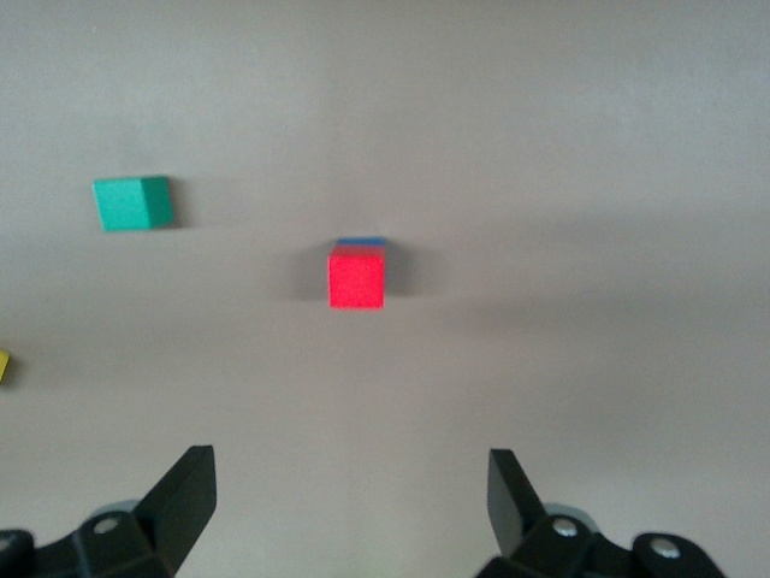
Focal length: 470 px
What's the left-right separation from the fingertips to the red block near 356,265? Left: 1.4 cm.
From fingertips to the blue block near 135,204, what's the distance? 39.3 cm.
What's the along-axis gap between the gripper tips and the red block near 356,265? 25.4 cm.
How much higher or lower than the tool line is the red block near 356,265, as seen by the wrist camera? Up: 5.3 cm.
